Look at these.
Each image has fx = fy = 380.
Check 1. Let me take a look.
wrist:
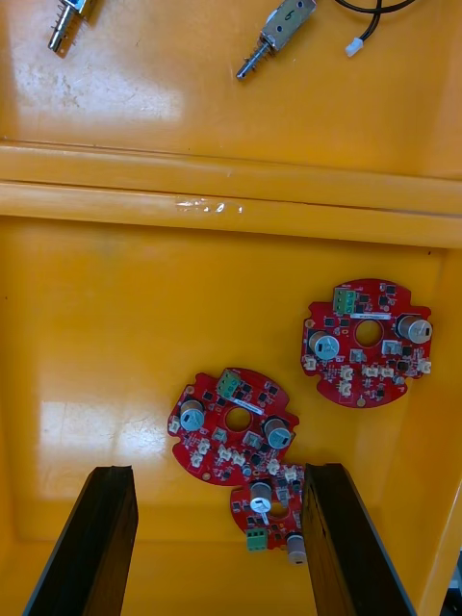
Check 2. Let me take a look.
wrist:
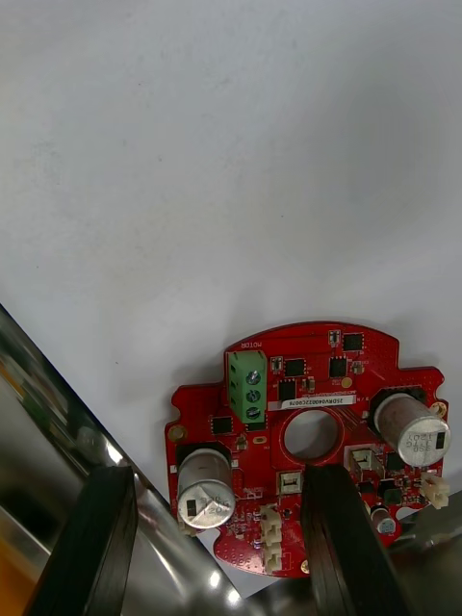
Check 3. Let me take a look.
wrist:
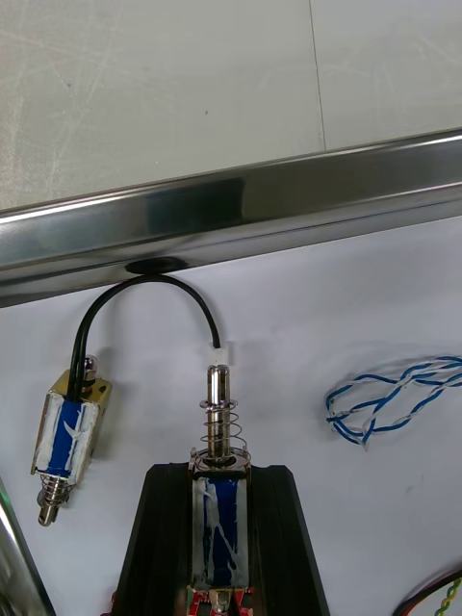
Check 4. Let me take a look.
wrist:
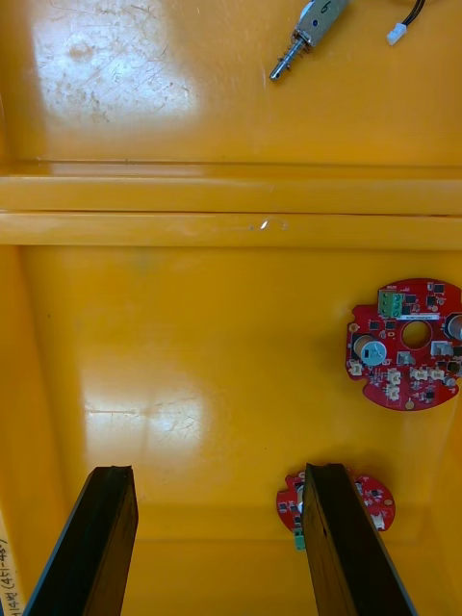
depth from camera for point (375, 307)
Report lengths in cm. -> 24.6
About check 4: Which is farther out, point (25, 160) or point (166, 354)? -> point (166, 354)
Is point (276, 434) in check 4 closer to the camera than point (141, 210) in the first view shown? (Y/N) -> N
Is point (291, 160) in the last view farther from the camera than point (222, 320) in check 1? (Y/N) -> N
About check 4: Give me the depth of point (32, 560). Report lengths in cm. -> 27.3
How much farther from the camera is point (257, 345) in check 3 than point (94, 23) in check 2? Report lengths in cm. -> 3.9
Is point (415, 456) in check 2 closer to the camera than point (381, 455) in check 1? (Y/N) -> Y
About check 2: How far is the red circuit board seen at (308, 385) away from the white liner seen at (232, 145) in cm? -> 7.2
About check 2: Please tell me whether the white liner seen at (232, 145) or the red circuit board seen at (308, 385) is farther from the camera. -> red circuit board
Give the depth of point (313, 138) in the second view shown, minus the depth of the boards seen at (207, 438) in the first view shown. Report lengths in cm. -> -17.8
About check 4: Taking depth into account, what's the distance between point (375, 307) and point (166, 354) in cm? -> 14.3
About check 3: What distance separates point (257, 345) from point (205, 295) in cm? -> 2.3
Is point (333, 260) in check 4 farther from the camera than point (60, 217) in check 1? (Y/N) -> Y
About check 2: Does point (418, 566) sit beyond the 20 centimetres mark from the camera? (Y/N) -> N
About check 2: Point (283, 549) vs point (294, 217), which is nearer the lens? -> point (294, 217)
